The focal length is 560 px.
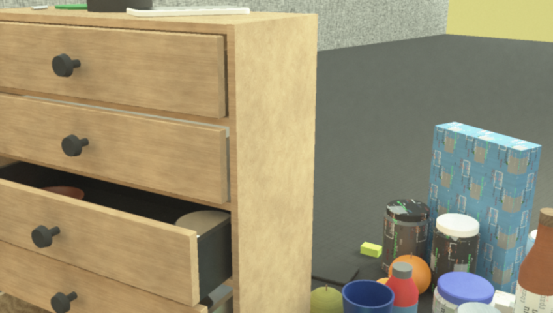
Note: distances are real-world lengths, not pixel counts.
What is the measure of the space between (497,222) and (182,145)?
601mm

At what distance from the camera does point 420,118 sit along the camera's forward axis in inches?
88.96

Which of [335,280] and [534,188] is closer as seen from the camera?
[534,188]

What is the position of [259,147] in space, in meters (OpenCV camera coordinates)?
(-0.019, -0.010, 0.645)

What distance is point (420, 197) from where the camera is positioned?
4.763 ft

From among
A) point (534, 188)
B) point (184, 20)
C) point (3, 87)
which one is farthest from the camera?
point (534, 188)

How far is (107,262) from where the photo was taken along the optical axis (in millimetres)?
651

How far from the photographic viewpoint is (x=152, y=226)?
598mm

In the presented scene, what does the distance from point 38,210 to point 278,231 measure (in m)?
0.299

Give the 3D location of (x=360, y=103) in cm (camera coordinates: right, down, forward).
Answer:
(37.8, -23.9, 252.2)

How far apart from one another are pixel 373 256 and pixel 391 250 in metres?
0.099

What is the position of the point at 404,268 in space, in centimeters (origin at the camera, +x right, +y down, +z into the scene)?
(19.1, 16.7, 83.5)

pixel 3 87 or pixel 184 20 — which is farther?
pixel 3 87

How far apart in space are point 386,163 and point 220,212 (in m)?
1.051

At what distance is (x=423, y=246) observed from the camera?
103.9 cm

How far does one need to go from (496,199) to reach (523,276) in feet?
0.581

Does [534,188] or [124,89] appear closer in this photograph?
[124,89]

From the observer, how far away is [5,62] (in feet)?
2.421

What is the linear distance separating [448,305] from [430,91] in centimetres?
210.8

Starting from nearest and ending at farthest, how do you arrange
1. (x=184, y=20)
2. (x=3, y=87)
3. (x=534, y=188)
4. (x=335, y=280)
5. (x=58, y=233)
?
(x=184, y=20), (x=58, y=233), (x=3, y=87), (x=534, y=188), (x=335, y=280)

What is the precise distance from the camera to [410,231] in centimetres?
102.1

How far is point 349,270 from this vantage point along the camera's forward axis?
1071mm

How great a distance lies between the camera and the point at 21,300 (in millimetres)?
887
